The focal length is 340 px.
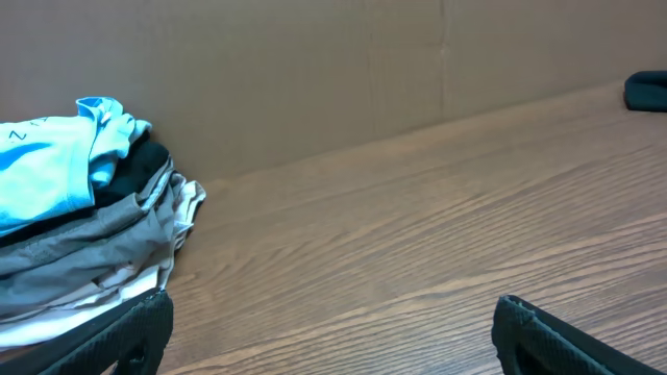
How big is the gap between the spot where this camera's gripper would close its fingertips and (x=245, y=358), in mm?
232

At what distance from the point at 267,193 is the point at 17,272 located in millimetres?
302

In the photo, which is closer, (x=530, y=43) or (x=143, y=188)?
(x=143, y=188)

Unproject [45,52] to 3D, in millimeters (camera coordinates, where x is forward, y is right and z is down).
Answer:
(457, -395, -185)

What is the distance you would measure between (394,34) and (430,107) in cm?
15.9

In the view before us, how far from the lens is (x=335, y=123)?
617mm

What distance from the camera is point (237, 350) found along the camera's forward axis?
29.3cm

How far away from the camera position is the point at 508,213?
39.7 centimetres

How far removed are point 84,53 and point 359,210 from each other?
0.441 meters

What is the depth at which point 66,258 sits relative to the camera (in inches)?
13.19

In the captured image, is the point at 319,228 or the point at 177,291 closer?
the point at 177,291

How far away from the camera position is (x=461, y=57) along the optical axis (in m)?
0.626

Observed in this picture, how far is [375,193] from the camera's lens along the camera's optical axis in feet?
1.592

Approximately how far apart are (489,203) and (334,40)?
34.8 centimetres

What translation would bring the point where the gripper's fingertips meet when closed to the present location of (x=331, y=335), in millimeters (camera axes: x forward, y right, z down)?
(196, -2, 94)

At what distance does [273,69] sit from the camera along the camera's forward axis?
0.545m

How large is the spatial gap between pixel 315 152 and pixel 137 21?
1.101 feet

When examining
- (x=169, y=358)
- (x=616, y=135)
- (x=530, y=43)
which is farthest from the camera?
(x=530, y=43)

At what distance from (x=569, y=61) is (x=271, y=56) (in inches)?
23.99

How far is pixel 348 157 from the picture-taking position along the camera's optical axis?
603 millimetres

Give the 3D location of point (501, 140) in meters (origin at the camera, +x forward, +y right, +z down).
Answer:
(0.567, 0.281, -0.081)

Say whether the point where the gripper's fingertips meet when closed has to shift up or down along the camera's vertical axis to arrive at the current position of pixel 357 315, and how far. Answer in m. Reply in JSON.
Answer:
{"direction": "down", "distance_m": 0.081}

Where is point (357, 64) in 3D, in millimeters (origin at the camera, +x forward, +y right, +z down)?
(576, 39, -212)

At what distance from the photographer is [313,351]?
28.1 centimetres

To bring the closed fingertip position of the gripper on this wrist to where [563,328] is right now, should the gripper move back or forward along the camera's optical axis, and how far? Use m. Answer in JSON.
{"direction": "back", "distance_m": 0.024}

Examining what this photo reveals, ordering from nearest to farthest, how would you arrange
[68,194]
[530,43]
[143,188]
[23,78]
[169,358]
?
[169,358] → [68,194] → [143,188] → [23,78] → [530,43]

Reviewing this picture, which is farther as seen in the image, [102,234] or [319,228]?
[319,228]
